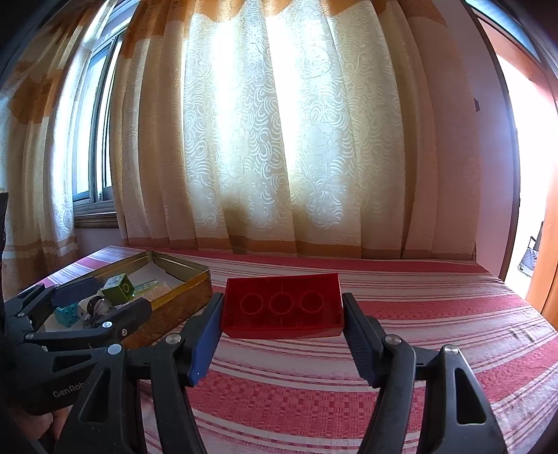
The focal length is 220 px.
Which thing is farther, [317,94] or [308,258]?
[308,258]

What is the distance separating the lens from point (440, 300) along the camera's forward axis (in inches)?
11.25

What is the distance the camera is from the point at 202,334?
0.252ft

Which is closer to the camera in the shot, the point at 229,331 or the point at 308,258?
the point at 229,331

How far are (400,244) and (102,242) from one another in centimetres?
104.6

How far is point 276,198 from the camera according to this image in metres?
0.455

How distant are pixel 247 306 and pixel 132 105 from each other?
0.662 m

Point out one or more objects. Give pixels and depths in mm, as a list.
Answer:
- tin (188, 304): 270 mm
- red translucent building block (282, 306): 105 mm

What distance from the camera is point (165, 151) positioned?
0.447 meters

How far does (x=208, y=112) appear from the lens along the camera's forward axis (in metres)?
0.427

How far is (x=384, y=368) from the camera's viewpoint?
0.197 feet

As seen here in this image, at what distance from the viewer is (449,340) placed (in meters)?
0.195

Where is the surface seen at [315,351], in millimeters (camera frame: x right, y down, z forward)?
(39, 125, 219)

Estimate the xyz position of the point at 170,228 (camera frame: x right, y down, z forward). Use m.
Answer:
(-0.302, -0.033, 0.526)

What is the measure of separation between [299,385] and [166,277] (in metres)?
0.317

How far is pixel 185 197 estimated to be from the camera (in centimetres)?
49.2

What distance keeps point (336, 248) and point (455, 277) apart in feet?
0.973

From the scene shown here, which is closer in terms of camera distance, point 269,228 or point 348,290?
point 348,290
